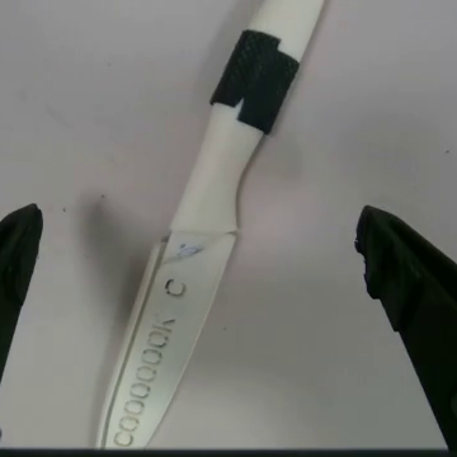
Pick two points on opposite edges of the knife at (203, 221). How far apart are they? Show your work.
True span ≈ 2.2 cm
Edges: (177, 211), (235, 233)
Span in pixels = √((235 − 177)² + (233 − 211)²) = 62 px
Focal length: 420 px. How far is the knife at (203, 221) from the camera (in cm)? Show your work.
Depth = focal length × true span / span in pixels = 420 × 2.2 / 62 = 14.9 cm
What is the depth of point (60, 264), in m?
0.149
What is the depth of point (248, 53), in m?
0.125
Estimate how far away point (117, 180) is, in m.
0.142
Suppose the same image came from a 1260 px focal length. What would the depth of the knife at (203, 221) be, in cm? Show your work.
Depth = focal length × true span / span in pixels = 1260 × 2.2 / 62 = 44.7 cm
